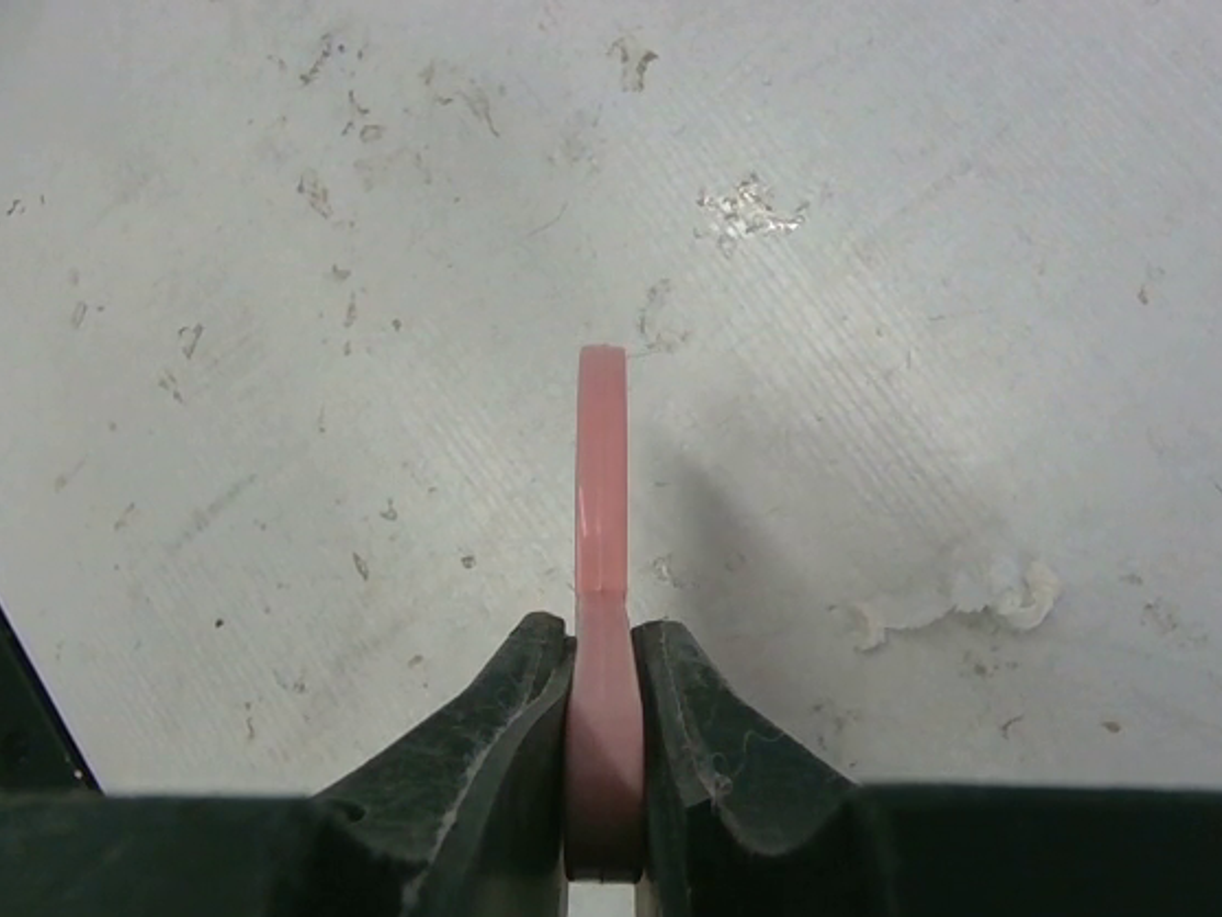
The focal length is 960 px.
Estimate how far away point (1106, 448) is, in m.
0.29
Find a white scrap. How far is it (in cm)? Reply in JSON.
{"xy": [1012, 593], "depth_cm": 29.9}
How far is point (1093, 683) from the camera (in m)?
0.29
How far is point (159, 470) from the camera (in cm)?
39.1
